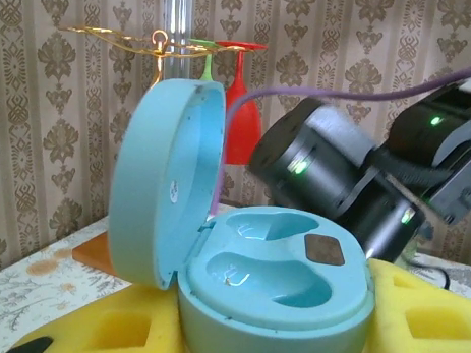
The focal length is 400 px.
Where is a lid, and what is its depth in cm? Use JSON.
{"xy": [171, 149], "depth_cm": 6.3}
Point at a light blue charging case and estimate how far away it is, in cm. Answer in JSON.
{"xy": [275, 283], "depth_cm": 7.9}
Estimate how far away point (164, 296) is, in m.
0.075
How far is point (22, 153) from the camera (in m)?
0.579
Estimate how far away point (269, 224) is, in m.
0.104
